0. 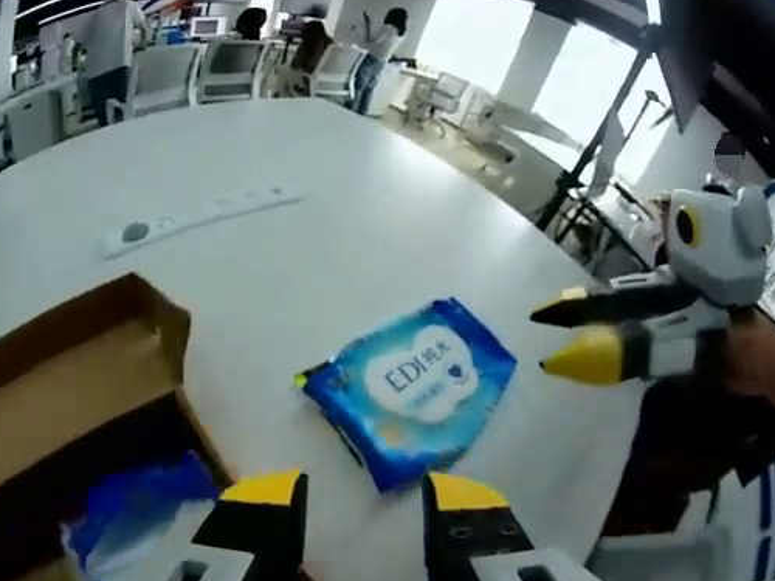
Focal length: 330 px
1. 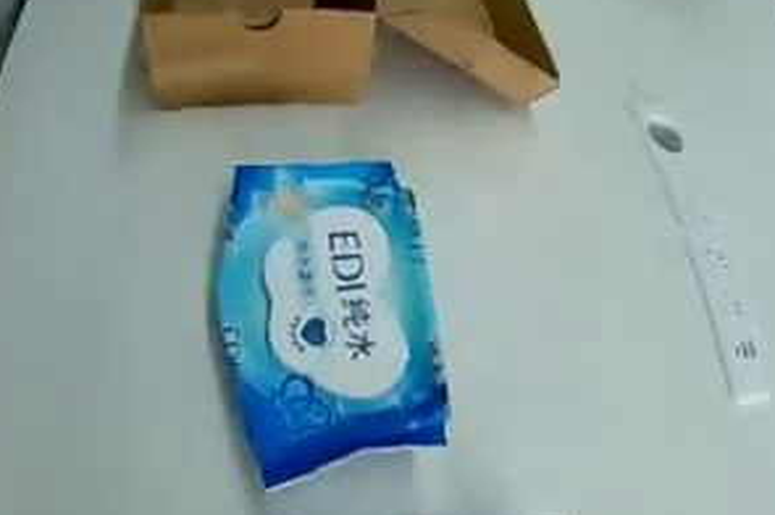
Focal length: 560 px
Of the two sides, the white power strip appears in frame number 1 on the right.
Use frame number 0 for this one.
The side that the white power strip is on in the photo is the left.
